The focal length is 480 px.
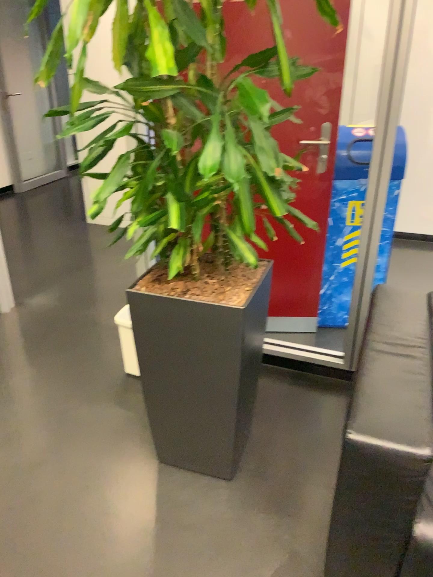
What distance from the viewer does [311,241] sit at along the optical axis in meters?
2.48

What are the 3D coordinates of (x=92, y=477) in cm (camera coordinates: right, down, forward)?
(-45, 72, 177)

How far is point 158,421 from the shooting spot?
175 cm

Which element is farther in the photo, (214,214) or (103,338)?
(103,338)

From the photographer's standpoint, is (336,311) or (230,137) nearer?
(230,137)

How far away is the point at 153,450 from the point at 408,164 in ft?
10.2

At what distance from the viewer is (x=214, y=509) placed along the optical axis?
1.64 m

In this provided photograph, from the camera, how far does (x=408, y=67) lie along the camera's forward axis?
3525 mm

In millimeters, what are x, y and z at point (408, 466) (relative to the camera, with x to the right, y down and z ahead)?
(418, 400, 1044)

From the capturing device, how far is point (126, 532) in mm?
1562

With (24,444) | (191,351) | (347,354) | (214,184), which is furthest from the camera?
(347,354)

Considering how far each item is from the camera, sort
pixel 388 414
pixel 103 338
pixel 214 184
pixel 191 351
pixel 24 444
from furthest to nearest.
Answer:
pixel 103 338 → pixel 24 444 → pixel 191 351 → pixel 214 184 → pixel 388 414

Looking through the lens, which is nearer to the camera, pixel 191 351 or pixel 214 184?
pixel 214 184

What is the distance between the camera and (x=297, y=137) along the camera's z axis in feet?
7.38

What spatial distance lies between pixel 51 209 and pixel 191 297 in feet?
12.1

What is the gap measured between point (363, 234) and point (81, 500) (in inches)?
58.2

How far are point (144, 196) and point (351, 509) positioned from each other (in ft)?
3.24

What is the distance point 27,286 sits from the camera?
325 cm

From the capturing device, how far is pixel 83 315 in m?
2.87

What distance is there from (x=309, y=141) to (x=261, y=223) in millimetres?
346

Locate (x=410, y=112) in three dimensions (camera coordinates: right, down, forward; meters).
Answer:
(1.49, -1.30, 3.68)

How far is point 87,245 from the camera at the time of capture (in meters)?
3.91

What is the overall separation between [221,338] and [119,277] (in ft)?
6.69
